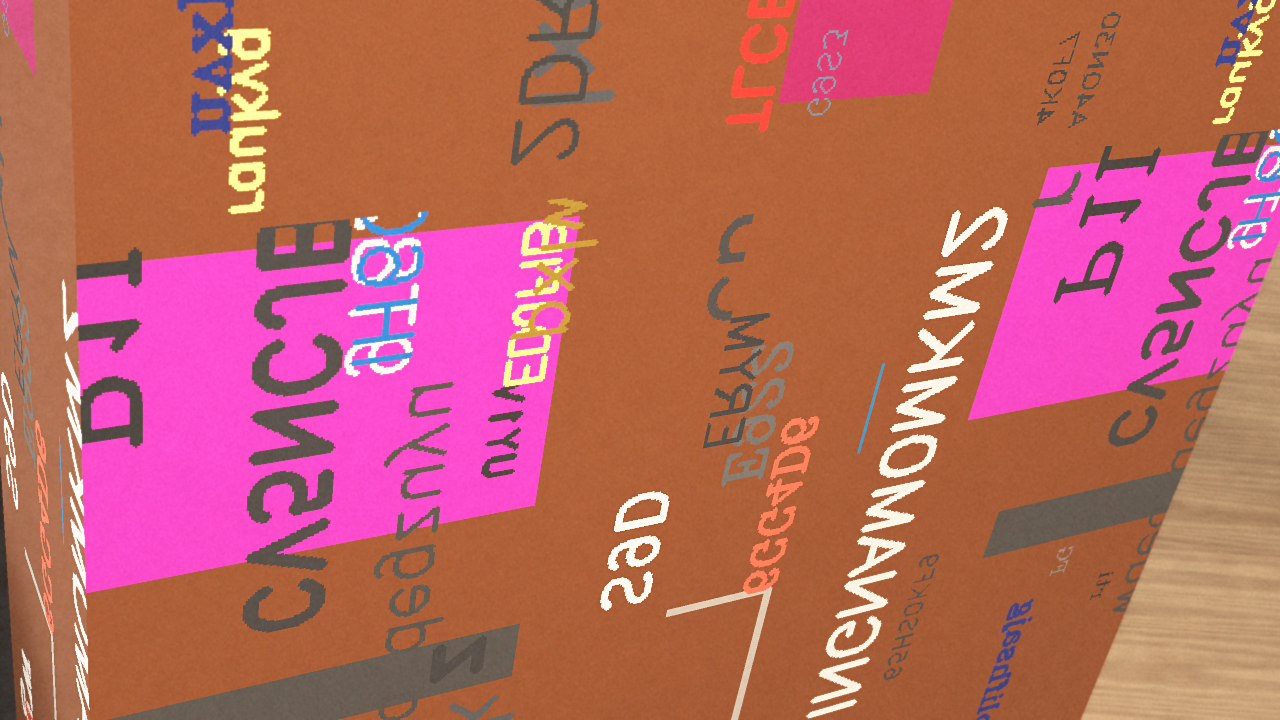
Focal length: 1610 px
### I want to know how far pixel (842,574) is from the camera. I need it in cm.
24.5

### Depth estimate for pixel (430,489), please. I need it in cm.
19.5

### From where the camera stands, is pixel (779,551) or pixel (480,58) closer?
pixel (480,58)

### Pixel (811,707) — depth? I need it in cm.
26.1

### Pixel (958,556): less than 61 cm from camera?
Yes.

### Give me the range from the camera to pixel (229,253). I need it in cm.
16.4

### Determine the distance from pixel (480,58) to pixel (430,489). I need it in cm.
5.6

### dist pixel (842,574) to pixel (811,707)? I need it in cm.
2.8

